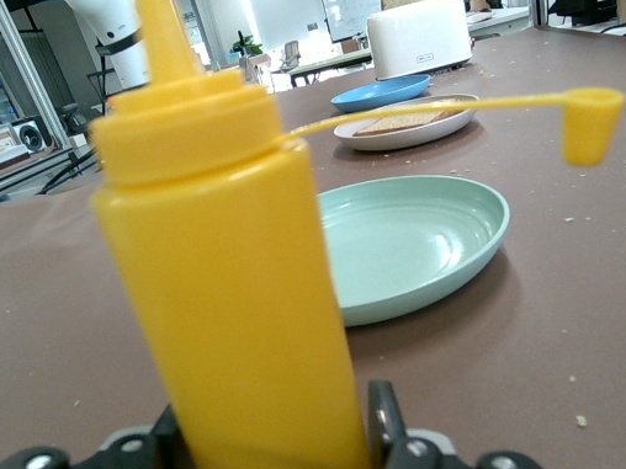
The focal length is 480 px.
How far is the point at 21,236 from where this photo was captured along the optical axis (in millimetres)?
666

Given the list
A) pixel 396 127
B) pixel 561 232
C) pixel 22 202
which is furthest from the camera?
pixel 22 202

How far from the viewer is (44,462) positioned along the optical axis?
108mm

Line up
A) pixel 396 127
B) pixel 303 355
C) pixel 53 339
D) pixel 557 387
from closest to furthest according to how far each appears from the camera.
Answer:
pixel 303 355
pixel 557 387
pixel 53 339
pixel 396 127

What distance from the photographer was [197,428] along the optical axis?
0.103m

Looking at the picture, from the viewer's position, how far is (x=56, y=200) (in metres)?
0.843

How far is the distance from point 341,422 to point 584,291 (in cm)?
19.1

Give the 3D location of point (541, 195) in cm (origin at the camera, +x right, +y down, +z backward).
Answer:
(17.9, -3.1, -36.8)

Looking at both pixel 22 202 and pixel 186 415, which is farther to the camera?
pixel 22 202

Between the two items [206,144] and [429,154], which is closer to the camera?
[206,144]

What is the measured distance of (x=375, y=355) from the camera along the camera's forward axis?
0.246 m

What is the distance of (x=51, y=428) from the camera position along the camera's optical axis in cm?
26.1

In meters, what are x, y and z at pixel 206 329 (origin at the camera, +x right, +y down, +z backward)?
(-0.020, 0.018, -0.089)

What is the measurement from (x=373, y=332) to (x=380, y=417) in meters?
0.134

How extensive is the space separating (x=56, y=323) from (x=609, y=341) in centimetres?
38.2

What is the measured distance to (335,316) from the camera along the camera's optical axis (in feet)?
0.355

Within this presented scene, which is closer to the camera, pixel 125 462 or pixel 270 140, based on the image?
pixel 270 140

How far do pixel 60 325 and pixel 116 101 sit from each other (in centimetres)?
35.0

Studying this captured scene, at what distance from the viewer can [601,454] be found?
0.538ft

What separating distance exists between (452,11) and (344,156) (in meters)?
0.657

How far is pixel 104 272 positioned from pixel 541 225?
38.4 centimetres

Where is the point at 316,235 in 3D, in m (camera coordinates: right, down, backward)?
(0.001, 0.000, -0.097)

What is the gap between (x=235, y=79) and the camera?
0.090m
